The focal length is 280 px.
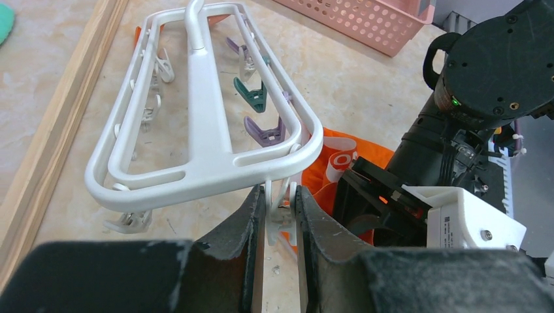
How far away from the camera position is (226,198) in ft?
1.064

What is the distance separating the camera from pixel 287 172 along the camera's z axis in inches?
5.69

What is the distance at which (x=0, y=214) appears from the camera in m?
0.226

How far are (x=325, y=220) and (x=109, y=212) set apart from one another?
27.1 cm

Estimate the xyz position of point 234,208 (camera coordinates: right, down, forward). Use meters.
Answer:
(-0.054, 0.059, 0.321)

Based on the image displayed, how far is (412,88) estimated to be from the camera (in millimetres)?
491

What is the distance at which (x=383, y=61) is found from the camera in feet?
1.654

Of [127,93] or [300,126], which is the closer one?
[300,126]

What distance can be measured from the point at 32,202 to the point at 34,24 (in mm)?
260

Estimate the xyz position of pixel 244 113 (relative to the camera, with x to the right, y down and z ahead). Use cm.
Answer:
(-5.0, -5.7, 38.0)

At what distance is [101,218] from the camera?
0.927ft

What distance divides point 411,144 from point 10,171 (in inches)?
15.10

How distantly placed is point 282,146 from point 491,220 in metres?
0.122

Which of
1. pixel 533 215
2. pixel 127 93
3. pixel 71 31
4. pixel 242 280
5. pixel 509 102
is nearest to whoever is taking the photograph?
pixel 242 280

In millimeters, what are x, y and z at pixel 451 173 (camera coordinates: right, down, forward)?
(126, 12, 208)

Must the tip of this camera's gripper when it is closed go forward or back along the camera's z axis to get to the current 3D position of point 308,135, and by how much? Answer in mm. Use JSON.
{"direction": "forward", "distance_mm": 19}

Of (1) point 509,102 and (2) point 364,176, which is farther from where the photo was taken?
(2) point 364,176

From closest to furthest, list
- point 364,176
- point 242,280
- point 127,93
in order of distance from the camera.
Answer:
point 242,280 → point 127,93 → point 364,176

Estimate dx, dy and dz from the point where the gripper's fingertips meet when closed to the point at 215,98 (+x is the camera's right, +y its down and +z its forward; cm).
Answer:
(-4.6, -6.0, 4.7)

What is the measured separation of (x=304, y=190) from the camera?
0.136m

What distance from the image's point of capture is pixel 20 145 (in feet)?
0.967

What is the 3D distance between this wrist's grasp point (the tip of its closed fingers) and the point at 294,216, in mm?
15

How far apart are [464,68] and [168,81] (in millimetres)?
330

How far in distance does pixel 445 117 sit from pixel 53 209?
0.363 meters

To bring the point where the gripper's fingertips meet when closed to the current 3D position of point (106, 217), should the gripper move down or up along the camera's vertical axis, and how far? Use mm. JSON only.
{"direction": "down", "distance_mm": 43}

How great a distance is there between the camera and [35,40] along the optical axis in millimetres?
354
